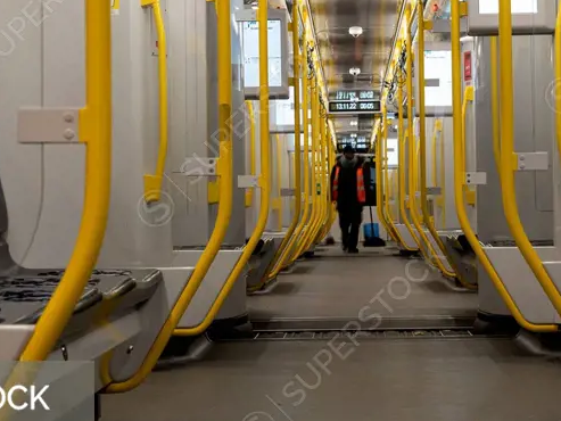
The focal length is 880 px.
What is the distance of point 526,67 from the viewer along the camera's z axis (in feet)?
16.4

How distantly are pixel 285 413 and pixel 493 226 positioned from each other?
2641 millimetres

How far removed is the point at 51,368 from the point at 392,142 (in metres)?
16.7

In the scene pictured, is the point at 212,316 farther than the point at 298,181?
No

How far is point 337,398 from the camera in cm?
357

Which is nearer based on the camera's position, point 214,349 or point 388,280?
point 214,349

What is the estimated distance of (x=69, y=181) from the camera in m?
3.29

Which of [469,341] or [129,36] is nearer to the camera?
[129,36]

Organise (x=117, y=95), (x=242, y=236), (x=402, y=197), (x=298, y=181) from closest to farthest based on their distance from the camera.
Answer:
(x=117, y=95)
(x=242, y=236)
(x=298, y=181)
(x=402, y=197)

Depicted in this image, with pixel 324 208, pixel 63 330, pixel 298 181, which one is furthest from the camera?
pixel 324 208

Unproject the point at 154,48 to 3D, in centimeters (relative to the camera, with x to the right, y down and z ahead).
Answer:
(-60, -78, 419)

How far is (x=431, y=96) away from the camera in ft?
33.0

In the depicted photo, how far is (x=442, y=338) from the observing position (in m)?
4.96

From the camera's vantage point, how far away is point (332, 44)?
1341 centimetres

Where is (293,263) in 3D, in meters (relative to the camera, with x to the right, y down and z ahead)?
(0.16, 0.64, 10.81)

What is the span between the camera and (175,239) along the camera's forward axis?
14.8ft

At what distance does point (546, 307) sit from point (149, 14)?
2.42 m

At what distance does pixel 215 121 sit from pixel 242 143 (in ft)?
2.07

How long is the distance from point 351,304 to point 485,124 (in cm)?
172

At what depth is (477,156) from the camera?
6242 mm

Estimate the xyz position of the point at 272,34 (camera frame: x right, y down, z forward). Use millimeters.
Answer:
(-64, -1427, 7049)

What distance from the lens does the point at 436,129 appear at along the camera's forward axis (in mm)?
10898

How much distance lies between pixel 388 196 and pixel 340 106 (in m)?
4.45
